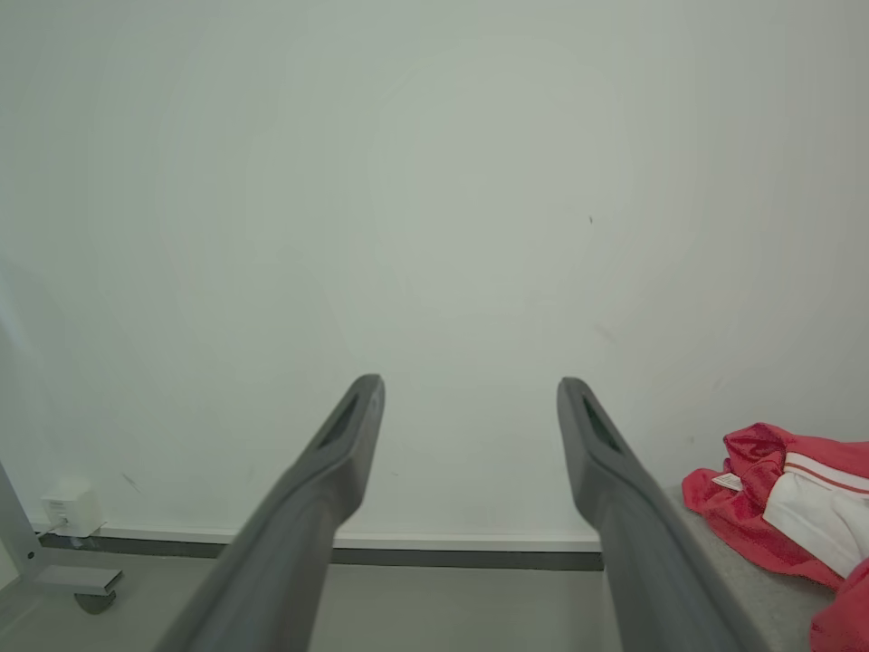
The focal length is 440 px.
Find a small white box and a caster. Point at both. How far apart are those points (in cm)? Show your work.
Small white box: at (69, 501), depth ≈ 82.5 cm
Caster: at (93, 603), depth ≈ 75.3 cm
Gap in the image plane ≈ 19.3 cm
Depth gap = 82.5 − 75.3 = 7.2 cm
Total distance = √(gap in the image plane² + depth gap²) = √(19.3² + 7.2²) = 20.6 cm
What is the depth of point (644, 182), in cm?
56.2
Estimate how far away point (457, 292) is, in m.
0.64
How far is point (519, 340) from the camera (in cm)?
65.4
